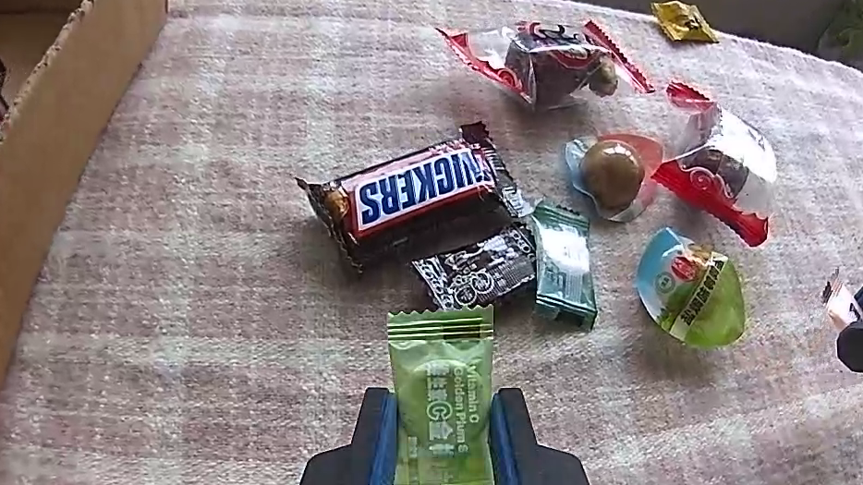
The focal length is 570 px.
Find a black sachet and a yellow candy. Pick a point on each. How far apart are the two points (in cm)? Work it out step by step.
Black sachet: pixel (477, 269), depth ≈ 18.5 cm
Yellow candy: pixel (683, 21), depth ≈ 28.9 cm
Difference in the image plane ≈ 19.1 cm
Depth difference = 28.9 - 18.5 = 10.4 cm
Total distance = √(difference in the image plane² + depth difference²) = √(19.1² + 10.4²) = 21.7 cm
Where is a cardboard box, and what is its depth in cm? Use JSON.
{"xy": [22, 162], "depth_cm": 13.2}
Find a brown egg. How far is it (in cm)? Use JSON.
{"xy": [613, 174], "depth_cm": 21.2}
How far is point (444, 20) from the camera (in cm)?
26.0
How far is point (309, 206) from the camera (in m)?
0.196
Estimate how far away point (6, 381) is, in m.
0.143
